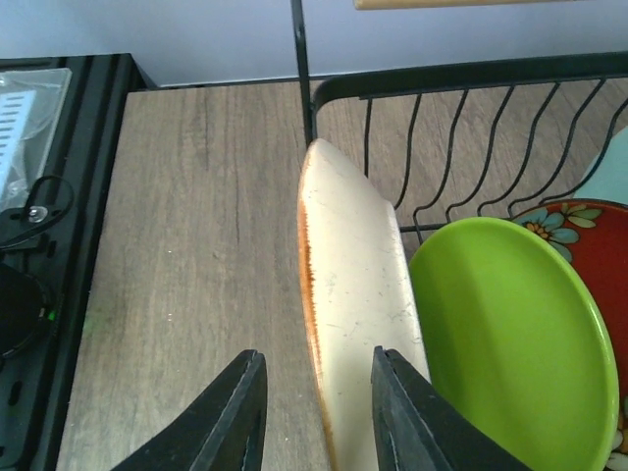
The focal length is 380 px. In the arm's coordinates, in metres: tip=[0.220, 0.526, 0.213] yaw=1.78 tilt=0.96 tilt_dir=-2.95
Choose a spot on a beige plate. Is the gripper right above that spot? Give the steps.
Beige plate: at (356, 289)
Spot straight below the gripper: (318, 373)
Error right in the picture ≈ 0.011 m
Error up in the picture ≈ 0.023 m
Picture right, in the arm's axes = (cos(yaw), sin(yaw)) = (cos(1.78), sin(1.78)) = (-0.208, 0.978)
Picture up, in the arm's axes = (-sin(yaw), cos(yaw)) = (-0.978, -0.208)
Move = error right · picture right + error up · picture up = 0.011 · (-0.208, 0.978) + 0.023 · (-0.978, -0.208) = (-0.025, 0.006) m
Goal = tip + move = (0.220, 0.526) + (-0.025, 0.006) = (0.195, 0.532) m
Distance to move = √((-0.025)² + 0.006²) = 0.026 m
Lined up (within 0.02 m)? 0.026 ≥ 0.02, so no
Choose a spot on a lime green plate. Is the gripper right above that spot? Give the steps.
Lime green plate: at (522, 360)
Spot straight below the gripper: (318, 373)
Error right in the picture ≈ 0.108 m
Error up in the picture ≈ 0.024 m
Picture right, in the arm's axes = (cos(yaw), sin(yaw)) = (cos(1.78), sin(1.78)) = (-0.208, 0.978)
Picture up, in the arm's axes = (-sin(yaw), cos(yaw)) = (-0.978, -0.208)
Move = error right · picture right + error up · picture up = 0.108 · (-0.208, 0.978) + 0.024 · (-0.978, -0.208) = (-0.046, 0.101) m
Goal = tip + move = (0.220, 0.526) + (-0.046, 0.101) = (0.174, 0.627) m
Distance to move = √((-0.046)² + 0.101²) = 0.111 m
Lined up (within 0.02 m)? 0.111 ≥ 0.02, so no
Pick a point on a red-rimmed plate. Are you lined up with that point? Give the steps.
Red-rimmed plate: at (587, 230)
Spot straight below the gripper: (318, 373)
Error right in the picture ≈ 0.152 m
Error up in the picture ≈ 0.091 m
Picture right, in the arm's axes = (cos(yaw), sin(yaw)) = (cos(1.78), sin(1.78)) = (-0.208, 0.978)
Picture up, in the arm's axes = (-sin(yaw), cos(yaw)) = (-0.978, -0.208)
Move = error right · picture right + error up · picture up = 0.152 · (-0.208, 0.978) + 0.091 · (-0.978, -0.208) = (-0.121, 0.130) m
Goal = tip + move = (0.220, 0.526) + (-0.121, 0.130) = (0.099, 0.656) m
Distance to move = √((-0.121)² + 0.130²) = 0.178 m
Lined up (within 0.02 m)? 0.178 ≥ 0.02, so no
